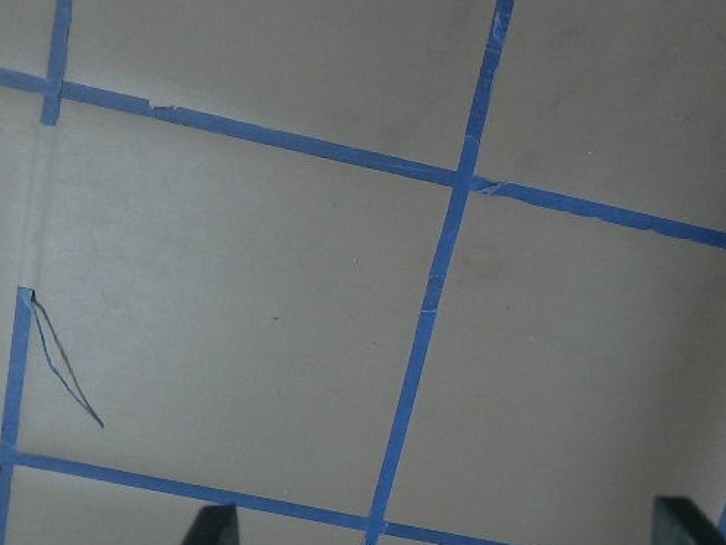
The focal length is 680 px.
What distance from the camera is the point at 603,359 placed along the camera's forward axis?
43.6 centimetres

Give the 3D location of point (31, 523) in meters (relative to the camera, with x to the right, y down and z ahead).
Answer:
(-0.222, 0.169, 0.465)

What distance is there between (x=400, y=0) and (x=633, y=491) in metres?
0.352

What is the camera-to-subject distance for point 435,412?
445mm

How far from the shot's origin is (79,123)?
1.331 ft

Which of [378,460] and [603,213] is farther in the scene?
[378,460]

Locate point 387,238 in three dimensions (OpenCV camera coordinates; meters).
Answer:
(0.015, -0.021, 0.419)

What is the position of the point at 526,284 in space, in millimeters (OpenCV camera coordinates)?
(103, 8, 425)

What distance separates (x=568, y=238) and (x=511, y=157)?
62mm

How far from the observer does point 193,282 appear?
0.426 m

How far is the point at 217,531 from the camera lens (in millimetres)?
133

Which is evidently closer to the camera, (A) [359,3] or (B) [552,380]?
(A) [359,3]

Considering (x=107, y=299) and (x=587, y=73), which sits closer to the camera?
(x=587, y=73)

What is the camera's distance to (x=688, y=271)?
42.2 centimetres

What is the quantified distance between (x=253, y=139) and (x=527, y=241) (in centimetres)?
17.7

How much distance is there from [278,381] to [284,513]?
0.311 ft

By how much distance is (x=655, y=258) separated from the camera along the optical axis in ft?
1.379

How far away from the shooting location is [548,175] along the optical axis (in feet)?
1.343

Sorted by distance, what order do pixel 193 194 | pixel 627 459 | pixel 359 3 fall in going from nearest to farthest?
pixel 359 3, pixel 193 194, pixel 627 459

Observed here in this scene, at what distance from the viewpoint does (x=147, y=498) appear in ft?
1.510

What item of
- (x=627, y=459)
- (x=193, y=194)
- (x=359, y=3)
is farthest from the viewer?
(x=627, y=459)

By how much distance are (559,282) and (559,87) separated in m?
0.119

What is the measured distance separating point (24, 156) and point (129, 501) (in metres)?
0.232
